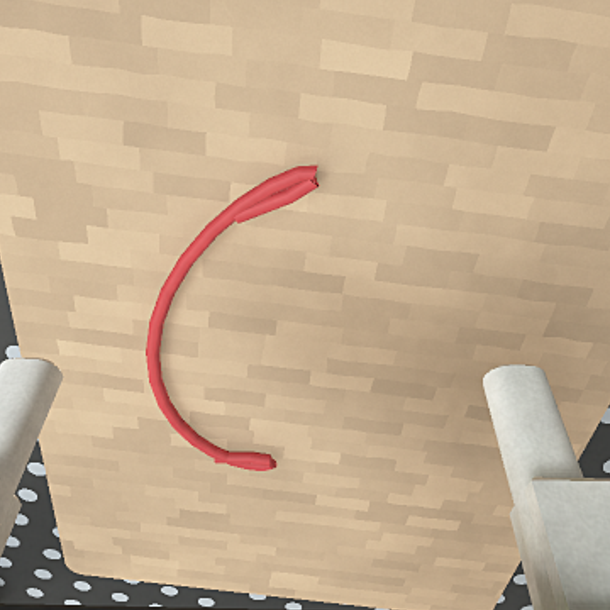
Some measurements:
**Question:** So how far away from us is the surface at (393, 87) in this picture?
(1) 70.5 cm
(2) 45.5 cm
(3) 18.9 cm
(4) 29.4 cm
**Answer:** 3

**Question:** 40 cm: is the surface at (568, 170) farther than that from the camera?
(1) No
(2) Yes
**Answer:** 1

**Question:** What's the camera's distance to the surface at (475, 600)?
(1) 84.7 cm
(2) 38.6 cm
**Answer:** 2

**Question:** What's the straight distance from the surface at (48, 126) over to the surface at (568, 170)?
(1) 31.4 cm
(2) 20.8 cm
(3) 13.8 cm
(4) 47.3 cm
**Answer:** 2

